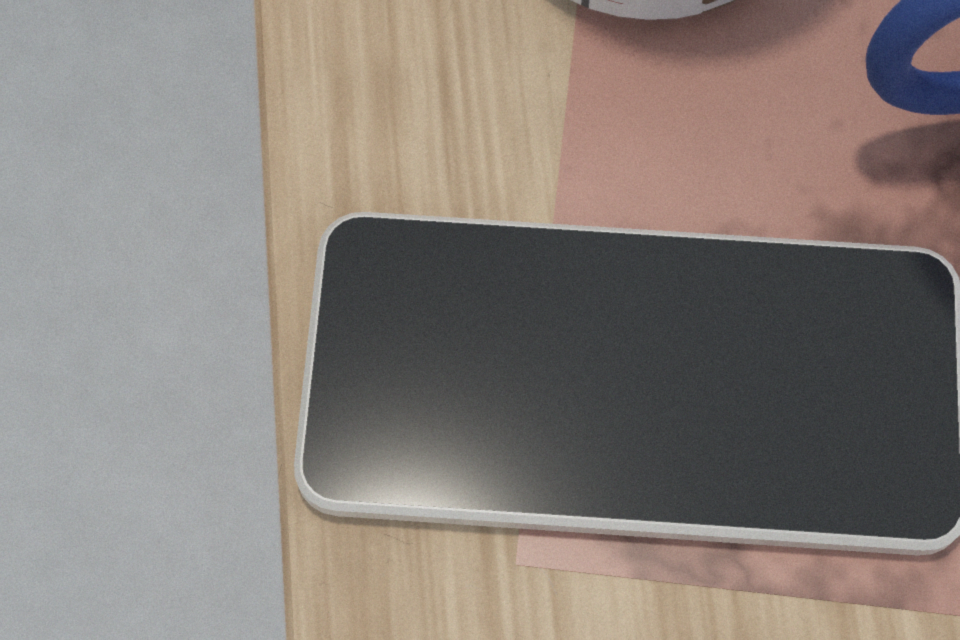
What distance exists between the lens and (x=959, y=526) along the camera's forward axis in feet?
1.223

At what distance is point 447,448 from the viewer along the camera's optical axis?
0.378 m

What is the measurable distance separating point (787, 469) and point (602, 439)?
0.136 ft

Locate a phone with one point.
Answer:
[633, 383]

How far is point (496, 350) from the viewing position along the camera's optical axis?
38.6 centimetres

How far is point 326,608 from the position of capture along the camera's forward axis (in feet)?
1.228

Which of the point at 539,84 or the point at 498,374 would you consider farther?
the point at 539,84

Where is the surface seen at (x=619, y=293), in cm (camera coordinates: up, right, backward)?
(0.6, 3.2, -39.1)

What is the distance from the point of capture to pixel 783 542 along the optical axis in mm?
374

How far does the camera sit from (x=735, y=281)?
392 millimetres

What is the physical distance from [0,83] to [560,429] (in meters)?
0.931

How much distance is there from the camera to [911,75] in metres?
0.378

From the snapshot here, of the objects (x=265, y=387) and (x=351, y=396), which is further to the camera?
(x=265, y=387)

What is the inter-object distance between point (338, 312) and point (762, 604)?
0.116 meters

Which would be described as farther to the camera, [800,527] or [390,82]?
[390,82]

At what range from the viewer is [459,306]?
0.390m

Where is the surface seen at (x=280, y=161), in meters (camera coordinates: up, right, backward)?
(0.039, -0.049, -0.413)

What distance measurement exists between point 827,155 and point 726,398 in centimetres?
7.1
